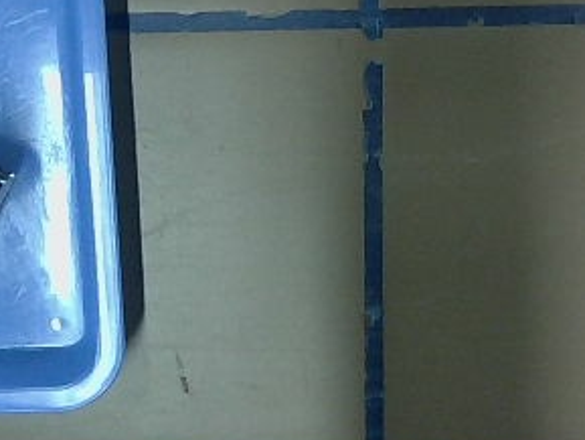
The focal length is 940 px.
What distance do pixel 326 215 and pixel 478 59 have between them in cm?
11.1

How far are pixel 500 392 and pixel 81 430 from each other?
8.96 inches

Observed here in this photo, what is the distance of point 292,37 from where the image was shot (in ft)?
1.539

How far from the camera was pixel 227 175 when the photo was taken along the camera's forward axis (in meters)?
0.484

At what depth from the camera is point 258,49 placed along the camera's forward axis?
470 mm

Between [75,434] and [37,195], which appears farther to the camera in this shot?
[75,434]

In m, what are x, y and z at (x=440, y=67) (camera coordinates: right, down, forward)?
(0.075, -0.077, 0.474)

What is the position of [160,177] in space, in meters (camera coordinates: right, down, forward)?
(-0.068, -0.022, 0.483)

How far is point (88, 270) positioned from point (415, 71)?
7.74 inches

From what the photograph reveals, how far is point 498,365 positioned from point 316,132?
16.0cm

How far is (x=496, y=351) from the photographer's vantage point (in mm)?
509

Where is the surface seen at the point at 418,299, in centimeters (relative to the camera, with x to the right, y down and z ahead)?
(6.6, 4.2, 50.1)

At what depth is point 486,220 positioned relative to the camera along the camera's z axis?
19.40 inches

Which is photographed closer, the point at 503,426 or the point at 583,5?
the point at 583,5

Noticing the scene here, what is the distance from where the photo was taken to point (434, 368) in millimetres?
510

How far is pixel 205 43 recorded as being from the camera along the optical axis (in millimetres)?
469

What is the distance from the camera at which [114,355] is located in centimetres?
47.5

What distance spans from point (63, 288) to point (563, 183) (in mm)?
267

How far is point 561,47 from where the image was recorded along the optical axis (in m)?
0.474

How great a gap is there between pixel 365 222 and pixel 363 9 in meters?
0.109

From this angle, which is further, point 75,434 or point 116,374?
point 75,434
